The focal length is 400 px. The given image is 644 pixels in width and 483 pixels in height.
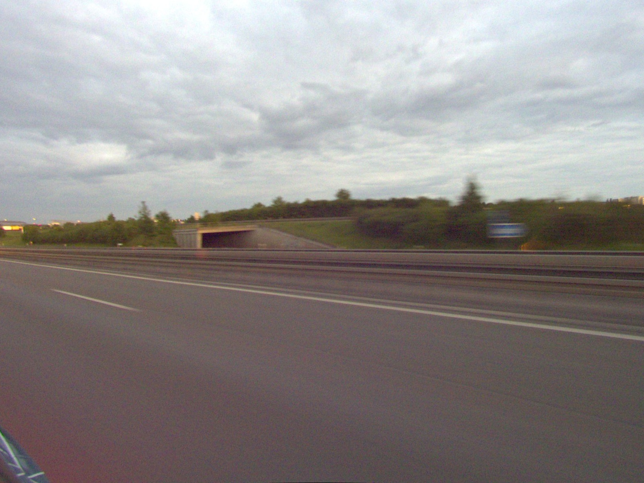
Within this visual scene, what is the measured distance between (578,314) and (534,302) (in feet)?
4.92

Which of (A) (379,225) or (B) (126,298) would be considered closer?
(B) (126,298)

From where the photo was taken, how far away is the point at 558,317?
767 centimetres

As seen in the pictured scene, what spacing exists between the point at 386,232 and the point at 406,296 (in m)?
56.0

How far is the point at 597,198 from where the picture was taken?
42.6 meters

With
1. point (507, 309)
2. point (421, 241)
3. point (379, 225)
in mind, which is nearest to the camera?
point (507, 309)

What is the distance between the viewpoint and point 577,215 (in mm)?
41031

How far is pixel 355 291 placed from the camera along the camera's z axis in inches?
476

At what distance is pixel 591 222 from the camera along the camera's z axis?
131 ft

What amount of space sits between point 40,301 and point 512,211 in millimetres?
47847

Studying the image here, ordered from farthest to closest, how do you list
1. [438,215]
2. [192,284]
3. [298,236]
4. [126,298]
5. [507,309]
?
[298,236] → [438,215] → [192,284] → [126,298] → [507,309]

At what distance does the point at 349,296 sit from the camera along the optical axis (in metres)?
11.2

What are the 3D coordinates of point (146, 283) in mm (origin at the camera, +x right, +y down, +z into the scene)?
(-7118, 1637, 16302)

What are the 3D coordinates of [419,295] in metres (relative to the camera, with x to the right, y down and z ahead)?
(2.61, 1.41, 10.77)

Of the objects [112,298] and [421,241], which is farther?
[421,241]

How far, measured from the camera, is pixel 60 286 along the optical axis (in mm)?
15380

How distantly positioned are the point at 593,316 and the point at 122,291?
518 inches

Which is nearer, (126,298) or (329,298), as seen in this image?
(329,298)

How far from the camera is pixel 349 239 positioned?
68.8 m

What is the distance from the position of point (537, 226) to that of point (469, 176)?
1564 cm

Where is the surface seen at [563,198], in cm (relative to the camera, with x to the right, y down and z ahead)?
(2715, -469, 4517)

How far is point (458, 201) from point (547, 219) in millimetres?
15144

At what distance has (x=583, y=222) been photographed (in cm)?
4301
